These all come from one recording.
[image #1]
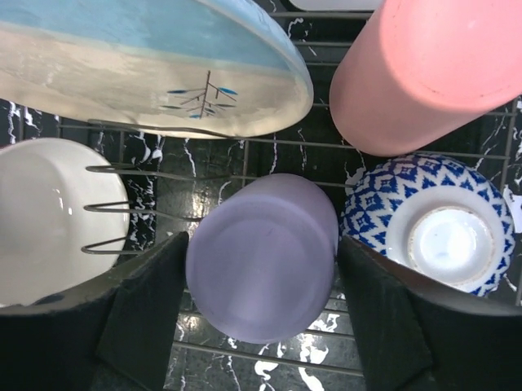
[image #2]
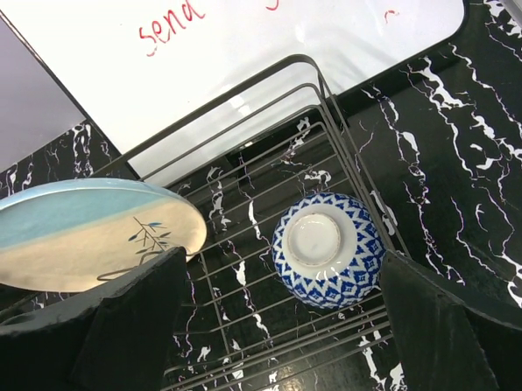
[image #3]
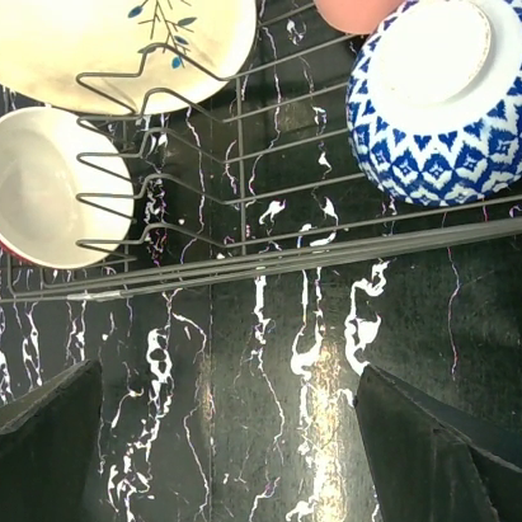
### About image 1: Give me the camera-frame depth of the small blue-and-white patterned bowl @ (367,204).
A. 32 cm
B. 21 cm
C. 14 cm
B

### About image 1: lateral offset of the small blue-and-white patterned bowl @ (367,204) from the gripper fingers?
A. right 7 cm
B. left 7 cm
A

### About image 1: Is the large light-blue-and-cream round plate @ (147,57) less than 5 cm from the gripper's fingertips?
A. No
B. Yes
A

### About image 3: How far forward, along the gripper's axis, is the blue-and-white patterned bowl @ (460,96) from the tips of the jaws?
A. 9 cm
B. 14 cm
B

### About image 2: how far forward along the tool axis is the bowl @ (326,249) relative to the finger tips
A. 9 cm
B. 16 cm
A

